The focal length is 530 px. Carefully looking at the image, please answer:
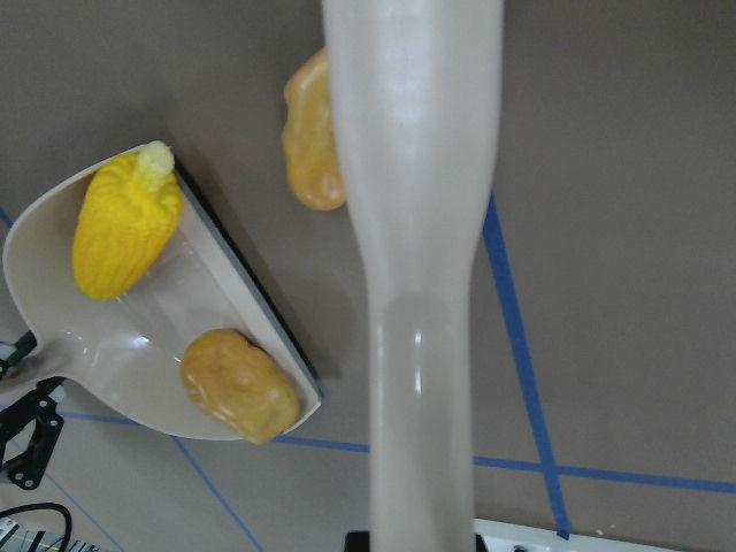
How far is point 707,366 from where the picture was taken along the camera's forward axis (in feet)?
0.907

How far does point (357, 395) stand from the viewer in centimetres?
40.5

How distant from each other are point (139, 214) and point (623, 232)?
24.9 cm

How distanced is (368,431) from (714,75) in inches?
13.15

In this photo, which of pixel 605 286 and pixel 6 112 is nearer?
pixel 605 286

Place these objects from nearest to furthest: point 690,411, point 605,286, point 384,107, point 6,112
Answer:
point 384,107 → point 605,286 → point 690,411 → point 6,112

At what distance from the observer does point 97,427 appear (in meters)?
0.633

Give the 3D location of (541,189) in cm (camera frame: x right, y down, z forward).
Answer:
(8.1, -4.0, 25.1)

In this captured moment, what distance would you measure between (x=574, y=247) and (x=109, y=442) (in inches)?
24.00

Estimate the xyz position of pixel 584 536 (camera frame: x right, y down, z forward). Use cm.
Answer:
(16.5, 20.1, 40.7)

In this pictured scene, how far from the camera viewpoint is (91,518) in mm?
891

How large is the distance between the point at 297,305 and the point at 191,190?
4.00 inches

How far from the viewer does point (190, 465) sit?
60.1 centimetres

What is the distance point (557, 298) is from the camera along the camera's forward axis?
285 mm

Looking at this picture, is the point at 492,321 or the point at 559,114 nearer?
the point at 559,114

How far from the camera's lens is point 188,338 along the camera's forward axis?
0.431 metres

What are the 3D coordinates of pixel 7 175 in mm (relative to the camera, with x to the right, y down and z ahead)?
(-270, -74, 395)

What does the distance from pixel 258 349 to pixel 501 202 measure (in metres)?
0.212

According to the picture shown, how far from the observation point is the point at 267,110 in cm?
28.0

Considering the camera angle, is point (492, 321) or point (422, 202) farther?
point (492, 321)

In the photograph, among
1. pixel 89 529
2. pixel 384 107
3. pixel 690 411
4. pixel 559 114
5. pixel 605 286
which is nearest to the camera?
pixel 384 107

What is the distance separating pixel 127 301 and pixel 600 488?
1.249ft

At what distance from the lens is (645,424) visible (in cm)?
31.7
